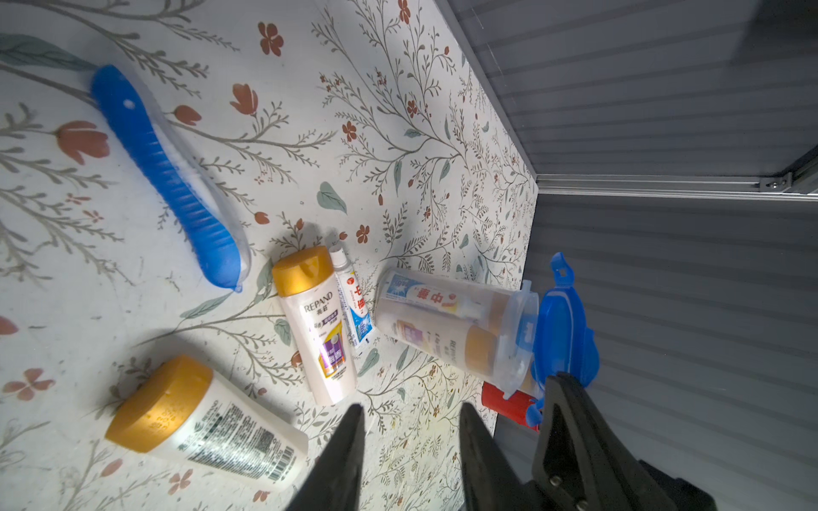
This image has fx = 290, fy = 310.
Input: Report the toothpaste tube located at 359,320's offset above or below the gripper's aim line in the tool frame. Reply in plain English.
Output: The TCP, moving up or down in the gripper's own frame to center on the toothpaste tube located at 359,320, needs to go 7.4cm down.
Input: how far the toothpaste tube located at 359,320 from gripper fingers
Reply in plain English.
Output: The distance from the fingertips to the toothpaste tube located at 359,320 is 16.3cm.
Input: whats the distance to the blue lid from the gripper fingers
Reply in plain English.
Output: The gap from the gripper tips to the blue lid is around 13.2cm.
